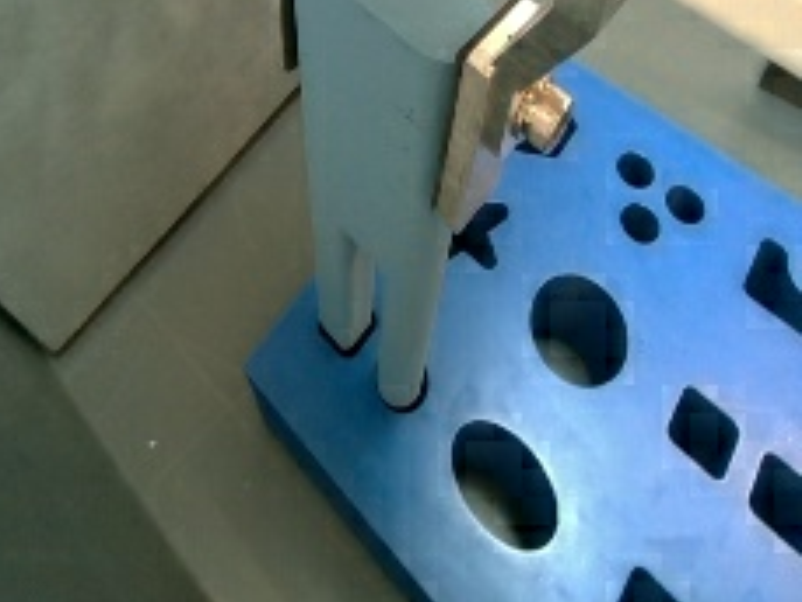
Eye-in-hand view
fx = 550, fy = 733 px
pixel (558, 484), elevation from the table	48 mm
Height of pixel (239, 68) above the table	32 mm
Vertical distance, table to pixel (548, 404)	48 mm
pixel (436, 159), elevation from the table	176 mm
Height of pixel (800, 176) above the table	0 mm
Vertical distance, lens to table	274 mm
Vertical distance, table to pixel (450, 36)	199 mm
